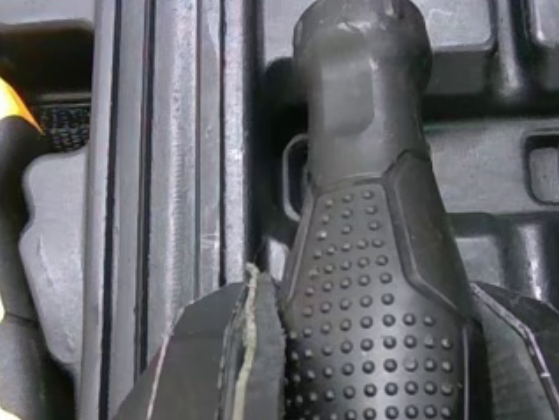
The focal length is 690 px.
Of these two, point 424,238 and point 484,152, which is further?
point 484,152

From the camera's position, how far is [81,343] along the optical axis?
0.111 m

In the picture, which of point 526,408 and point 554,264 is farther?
point 554,264

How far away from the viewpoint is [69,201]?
0.121 meters

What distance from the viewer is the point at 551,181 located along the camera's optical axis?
0.407 ft

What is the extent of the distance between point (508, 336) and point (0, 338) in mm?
81

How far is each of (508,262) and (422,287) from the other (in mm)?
42

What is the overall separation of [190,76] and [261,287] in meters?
0.051

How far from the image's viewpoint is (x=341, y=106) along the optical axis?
97 millimetres

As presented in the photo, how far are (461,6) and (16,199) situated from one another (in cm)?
8.7

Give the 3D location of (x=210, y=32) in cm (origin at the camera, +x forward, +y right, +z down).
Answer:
(12.3, -1.2, -3.1)

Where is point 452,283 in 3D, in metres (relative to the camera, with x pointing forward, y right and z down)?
(0.078, 0.020, 0.008)

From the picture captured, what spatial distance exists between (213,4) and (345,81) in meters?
0.039

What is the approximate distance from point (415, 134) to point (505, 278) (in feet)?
0.110

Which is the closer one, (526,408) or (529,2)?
(526,408)

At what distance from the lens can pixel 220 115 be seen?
11.8cm

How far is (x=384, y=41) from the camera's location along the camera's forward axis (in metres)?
0.097

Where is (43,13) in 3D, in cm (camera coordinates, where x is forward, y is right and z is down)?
(13.5, -4.4, -3.6)

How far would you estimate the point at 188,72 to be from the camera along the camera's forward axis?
0.397 feet

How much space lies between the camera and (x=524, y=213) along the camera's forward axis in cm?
11.9

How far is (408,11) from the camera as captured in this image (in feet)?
0.336
